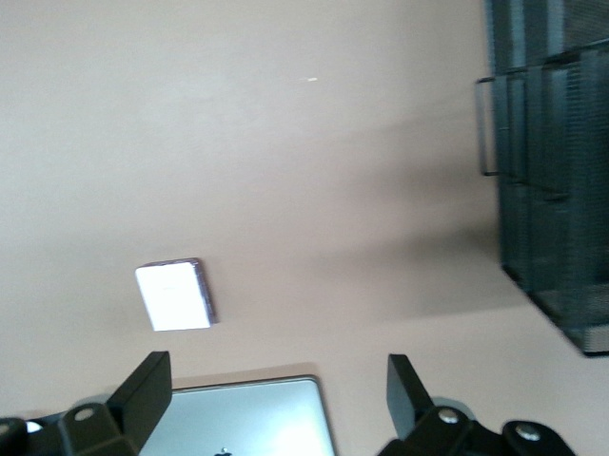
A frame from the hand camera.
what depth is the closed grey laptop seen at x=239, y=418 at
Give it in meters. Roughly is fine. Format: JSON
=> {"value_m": 0.48}
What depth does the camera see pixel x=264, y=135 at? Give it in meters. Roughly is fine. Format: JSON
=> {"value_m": 0.38}
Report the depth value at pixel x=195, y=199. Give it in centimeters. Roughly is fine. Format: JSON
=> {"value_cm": 41}
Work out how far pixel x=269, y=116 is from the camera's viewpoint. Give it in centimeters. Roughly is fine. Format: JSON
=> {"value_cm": 38}
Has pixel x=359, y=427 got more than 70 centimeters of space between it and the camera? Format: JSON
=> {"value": false}
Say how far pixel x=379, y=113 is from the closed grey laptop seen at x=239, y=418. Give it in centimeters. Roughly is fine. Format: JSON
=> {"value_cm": 41}
